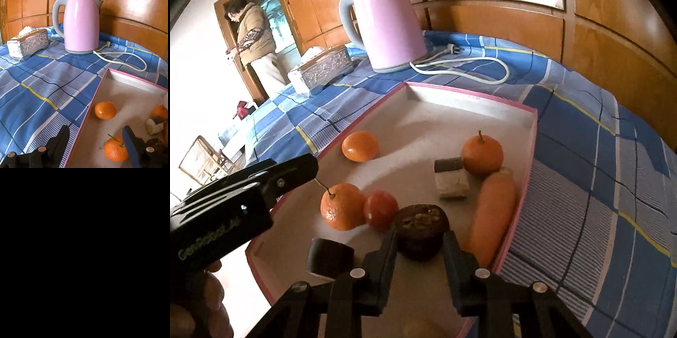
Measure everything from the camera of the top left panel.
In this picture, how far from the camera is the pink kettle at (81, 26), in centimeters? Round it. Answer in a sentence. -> The camera is separated from the pink kettle at (81, 26) by 36cm.
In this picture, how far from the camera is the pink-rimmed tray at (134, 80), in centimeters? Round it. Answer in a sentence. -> The camera is separated from the pink-rimmed tray at (134, 80) by 27cm.
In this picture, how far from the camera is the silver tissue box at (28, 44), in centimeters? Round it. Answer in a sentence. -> The camera is separated from the silver tissue box at (28, 44) by 39cm.
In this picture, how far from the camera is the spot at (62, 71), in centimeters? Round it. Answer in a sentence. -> The camera is separated from the spot at (62, 71) by 32cm.
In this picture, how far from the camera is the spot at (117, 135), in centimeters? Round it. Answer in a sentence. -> The camera is separated from the spot at (117, 135) by 17cm.
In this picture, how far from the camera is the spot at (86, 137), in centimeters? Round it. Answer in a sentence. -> The camera is separated from the spot at (86, 137) by 16cm.
